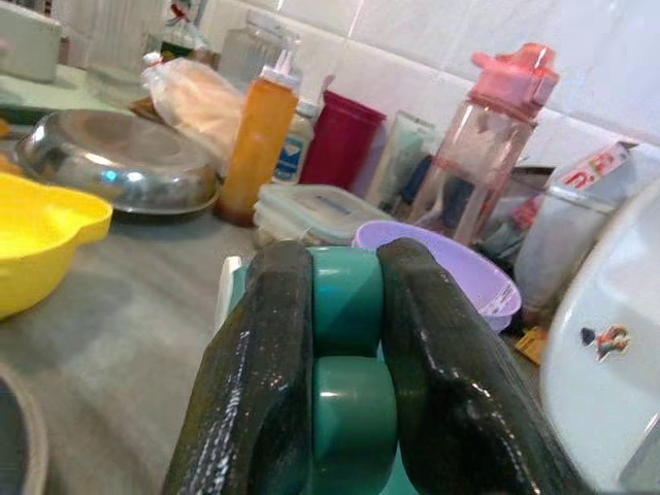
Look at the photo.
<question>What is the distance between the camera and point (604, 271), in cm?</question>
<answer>31.7 cm</answer>
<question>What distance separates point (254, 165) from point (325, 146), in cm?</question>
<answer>21.6 cm</answer>
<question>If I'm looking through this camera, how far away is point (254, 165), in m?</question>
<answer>0.444 m</answer>
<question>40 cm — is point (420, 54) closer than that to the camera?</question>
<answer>no</answer>
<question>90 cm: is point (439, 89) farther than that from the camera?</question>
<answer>no</answer>
